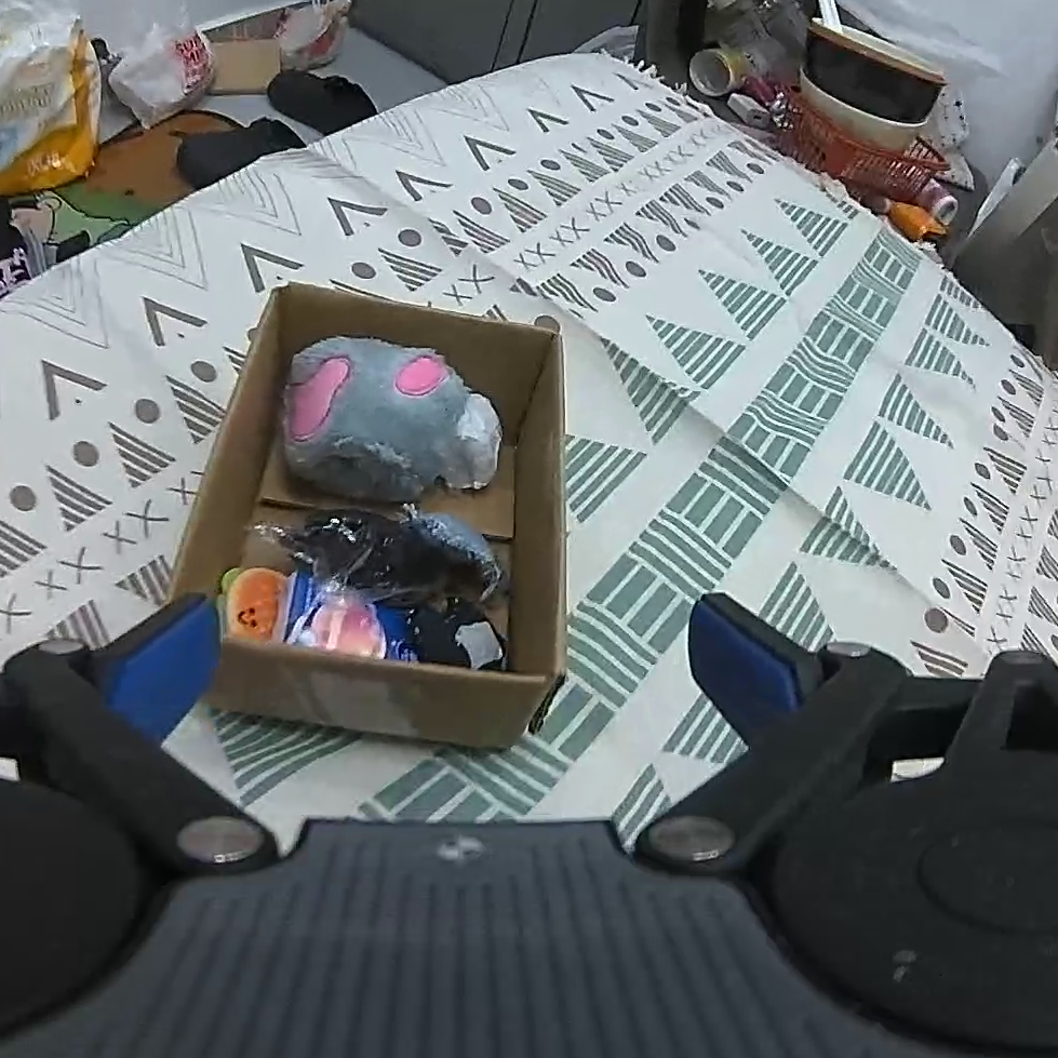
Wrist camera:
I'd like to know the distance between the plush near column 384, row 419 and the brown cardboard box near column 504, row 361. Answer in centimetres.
About 8.5 cm.
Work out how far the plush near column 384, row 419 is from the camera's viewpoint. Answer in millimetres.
Somewhere near 385 mm.
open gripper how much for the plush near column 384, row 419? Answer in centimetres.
roughly 8.0 cm
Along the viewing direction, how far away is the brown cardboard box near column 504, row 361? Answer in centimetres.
About 43.5 cm.
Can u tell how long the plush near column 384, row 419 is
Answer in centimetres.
Roughly 11.5 cm at its longest.
